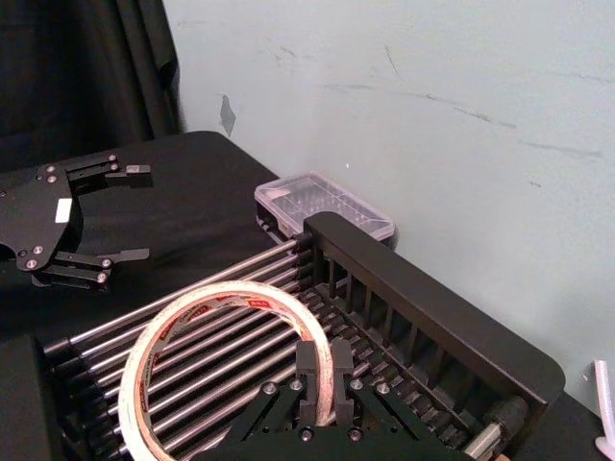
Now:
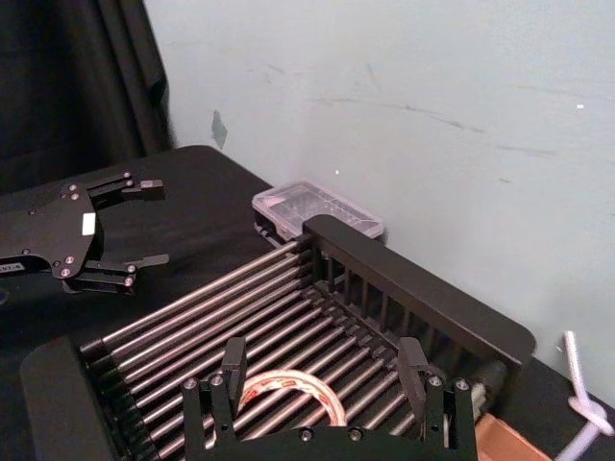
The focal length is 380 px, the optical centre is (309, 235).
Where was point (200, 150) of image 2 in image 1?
[206, 136]
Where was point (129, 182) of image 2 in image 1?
[113, 166]
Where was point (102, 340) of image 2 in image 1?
[69, 341]
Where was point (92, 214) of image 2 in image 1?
[68, 200]
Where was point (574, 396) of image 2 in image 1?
[602, 436]
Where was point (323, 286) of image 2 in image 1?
[323, 290]
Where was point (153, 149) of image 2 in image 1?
[161, 132]
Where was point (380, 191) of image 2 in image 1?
[392, 189]
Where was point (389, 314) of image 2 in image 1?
[394, 327]
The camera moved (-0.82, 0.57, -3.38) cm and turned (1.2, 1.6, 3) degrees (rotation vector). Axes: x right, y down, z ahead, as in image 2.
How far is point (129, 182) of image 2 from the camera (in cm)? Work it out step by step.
Match in image 1: (113, 166)
Lens distortion: small
Corrected for the turn = (113, 166) rotated by (-1.2, -1.6, -3) degrees = (97, 184)
Disparity in x = 97 − 129 = -32 px
Pixels from centre = 97 − 309 = -212 px
Depth = (focal length × move right − pixels from centre × move ahead) ÷ disparity = (380 × (-0.82) − (-212) × (-3.38)) ÷ (-32) = (-311.6 − 716.56) ÷ (-32) = -1028.16 ÷ (-32) = 32.1 cm
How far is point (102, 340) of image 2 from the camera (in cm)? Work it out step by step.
Match in image 1: (69, 341)
Lens distortion: small
Corrected for the turn = (69, 341) rotated by (-1.2, -1.6, -3) degrees = (59, 365)
Disparity in x = 59 − 102 = -43 px
Pixels from centre = 59 − 309 = -250 px
Depth = (focal length × move right − pixels from centre × move ahead) ÷ disparity = (380 × (-0.82) − (-250) × (-3.38)) ÷ (-43) = (-311.6 − 845) ÷ (-43) = -1156.6 ÷ (-43) = 26.9 cm
